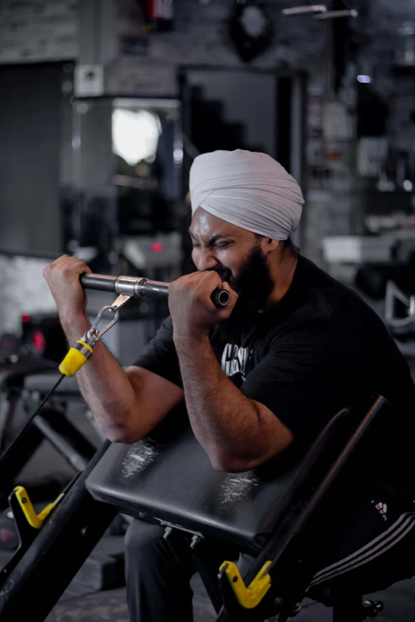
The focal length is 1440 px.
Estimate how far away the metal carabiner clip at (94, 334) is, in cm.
251.7
